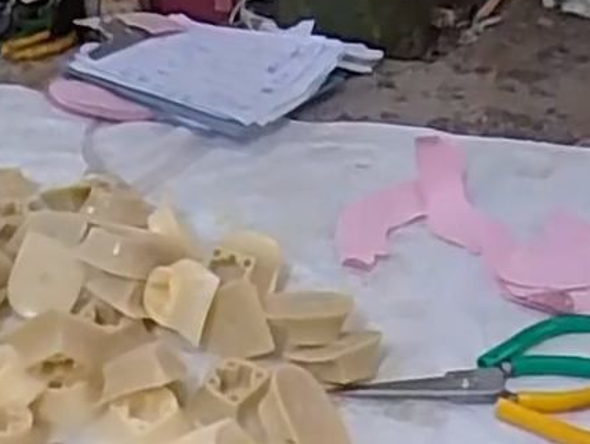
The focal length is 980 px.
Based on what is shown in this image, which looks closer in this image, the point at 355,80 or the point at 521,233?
the point at 521,233

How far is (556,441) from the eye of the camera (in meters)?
0.497

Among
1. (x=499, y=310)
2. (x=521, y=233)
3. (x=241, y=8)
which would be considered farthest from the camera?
(x=241, y=8)

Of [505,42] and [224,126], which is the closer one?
[224,126]

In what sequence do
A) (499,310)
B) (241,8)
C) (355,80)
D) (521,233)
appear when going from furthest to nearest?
(241,8) → (355,80) → (521,233) → (499,310)

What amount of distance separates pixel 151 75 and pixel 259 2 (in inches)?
8.15

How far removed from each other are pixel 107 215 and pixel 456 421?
264 millimetres

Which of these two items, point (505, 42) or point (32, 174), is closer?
point (32, 174)

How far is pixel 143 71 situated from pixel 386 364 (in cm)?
40.6

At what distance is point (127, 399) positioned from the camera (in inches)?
19.81

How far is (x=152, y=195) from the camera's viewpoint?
0.700 metres

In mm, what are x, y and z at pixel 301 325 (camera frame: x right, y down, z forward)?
(4, 56, 538)

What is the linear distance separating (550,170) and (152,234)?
0.993 feet

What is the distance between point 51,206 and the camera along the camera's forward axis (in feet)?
2.200

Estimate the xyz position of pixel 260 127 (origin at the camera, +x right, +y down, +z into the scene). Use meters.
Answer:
(-0.028, -0.075, 0.776)

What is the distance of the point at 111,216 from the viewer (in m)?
0.638

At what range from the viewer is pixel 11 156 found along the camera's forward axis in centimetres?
74.6

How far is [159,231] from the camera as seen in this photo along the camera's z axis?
62.2 cm

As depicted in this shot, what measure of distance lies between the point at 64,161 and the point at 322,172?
0.637ft

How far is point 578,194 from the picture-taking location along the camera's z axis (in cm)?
69.0

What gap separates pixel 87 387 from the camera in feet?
1.711

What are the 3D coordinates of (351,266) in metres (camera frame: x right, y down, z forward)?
(0.036, 0.028, 0.618)

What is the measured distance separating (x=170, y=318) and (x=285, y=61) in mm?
353
